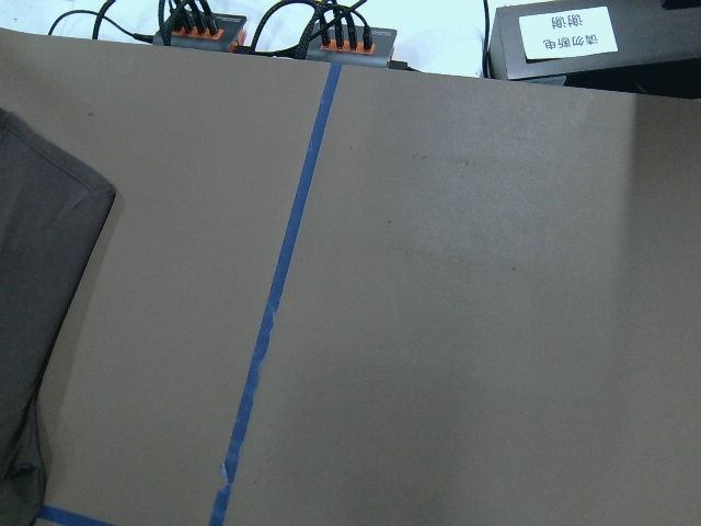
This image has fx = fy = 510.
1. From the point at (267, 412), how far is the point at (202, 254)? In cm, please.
13.8 cm
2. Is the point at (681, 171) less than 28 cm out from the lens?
no
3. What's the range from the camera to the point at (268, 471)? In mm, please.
360 mm
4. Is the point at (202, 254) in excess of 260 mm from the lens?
yes
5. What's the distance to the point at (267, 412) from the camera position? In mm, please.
372 mm
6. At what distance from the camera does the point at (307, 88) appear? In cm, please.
44.6 cm
